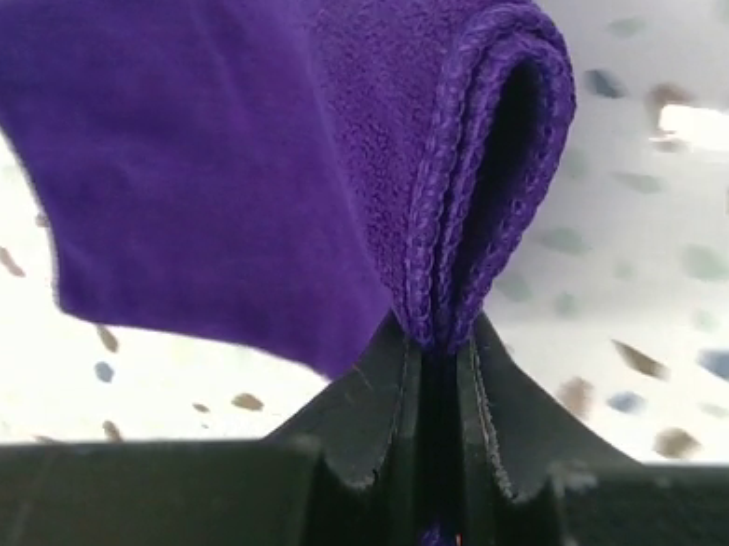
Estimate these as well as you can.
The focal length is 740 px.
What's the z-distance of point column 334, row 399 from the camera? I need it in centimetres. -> 9.5 centimetres.
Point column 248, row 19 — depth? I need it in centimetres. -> 23.4 centimetres.
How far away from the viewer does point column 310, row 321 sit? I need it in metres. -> 0.297 metres.
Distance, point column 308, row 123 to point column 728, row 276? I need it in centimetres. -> 14.1 centimetres.
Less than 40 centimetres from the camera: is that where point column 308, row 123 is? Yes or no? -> Yes.
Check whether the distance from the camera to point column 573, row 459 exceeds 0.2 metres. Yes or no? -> No.
